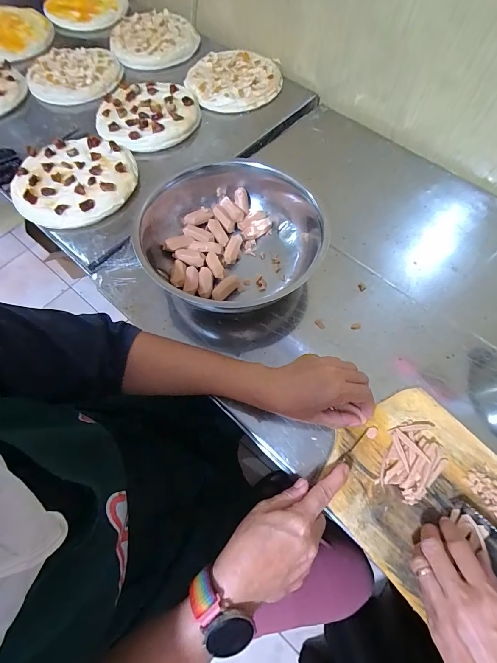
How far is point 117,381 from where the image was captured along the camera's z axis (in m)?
0.342

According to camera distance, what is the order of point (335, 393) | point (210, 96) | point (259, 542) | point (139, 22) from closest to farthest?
point (259, 542) → point (335, 393) → point (210, 96) → point (139, 22)

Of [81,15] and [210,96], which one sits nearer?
[210,96]

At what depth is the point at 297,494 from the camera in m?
0.322

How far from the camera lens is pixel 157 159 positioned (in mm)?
597

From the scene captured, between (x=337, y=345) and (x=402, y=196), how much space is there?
14.91 inches

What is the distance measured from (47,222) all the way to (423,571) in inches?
26.01

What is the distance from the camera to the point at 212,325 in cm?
49.6

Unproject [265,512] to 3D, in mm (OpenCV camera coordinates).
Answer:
(16, 175, 301)

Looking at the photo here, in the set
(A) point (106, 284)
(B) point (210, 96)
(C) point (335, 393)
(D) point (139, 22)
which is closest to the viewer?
(C) point (335, 393)

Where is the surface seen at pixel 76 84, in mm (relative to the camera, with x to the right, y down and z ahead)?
(-367, -528, 667)

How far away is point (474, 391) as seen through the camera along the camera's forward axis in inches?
21.51

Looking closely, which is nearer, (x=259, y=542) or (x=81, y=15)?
(x=259, y=542)

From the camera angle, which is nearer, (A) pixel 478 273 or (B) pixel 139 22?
(A) pixel 478 273

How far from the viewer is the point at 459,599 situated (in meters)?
0.256

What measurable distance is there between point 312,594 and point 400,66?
885 millimetres

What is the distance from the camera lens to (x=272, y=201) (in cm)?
50.0

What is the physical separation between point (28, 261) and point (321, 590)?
1.621m

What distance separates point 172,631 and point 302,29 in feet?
3.361

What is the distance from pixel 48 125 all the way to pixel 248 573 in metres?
0.874

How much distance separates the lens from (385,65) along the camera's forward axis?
0.552 meters

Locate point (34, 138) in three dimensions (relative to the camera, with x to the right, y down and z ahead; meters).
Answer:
(-0.450, -0.406, 0.655)

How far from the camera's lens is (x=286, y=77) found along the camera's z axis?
666 mm
